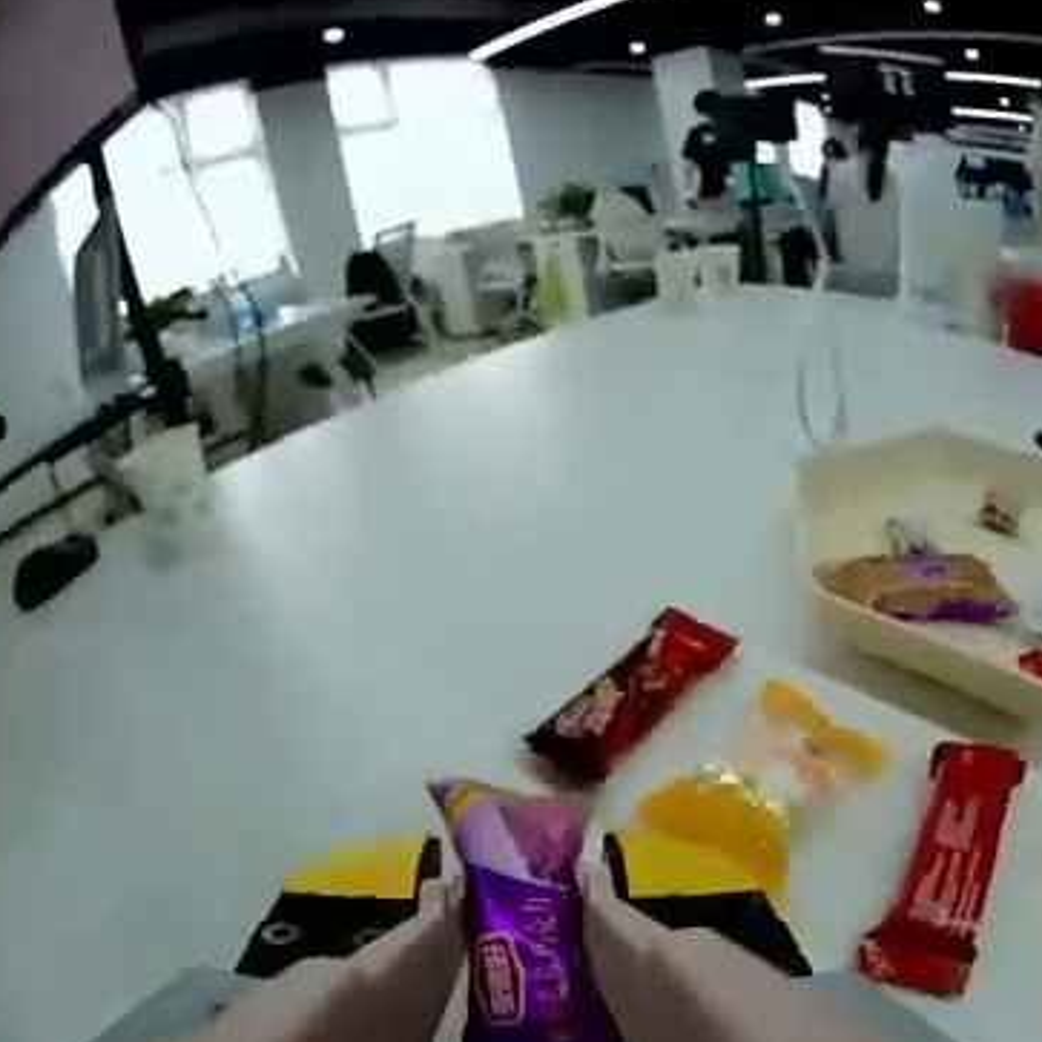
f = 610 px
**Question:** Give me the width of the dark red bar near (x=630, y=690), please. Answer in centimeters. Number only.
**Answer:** 2.8

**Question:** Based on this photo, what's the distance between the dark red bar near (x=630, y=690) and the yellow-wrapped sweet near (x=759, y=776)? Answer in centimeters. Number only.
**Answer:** 6.2

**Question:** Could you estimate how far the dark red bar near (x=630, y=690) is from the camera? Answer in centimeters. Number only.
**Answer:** 21.5

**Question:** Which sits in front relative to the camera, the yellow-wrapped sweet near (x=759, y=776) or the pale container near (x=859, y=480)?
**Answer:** yellow-wrapped sweet

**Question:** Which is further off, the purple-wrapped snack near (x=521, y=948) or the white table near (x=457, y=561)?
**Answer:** white table

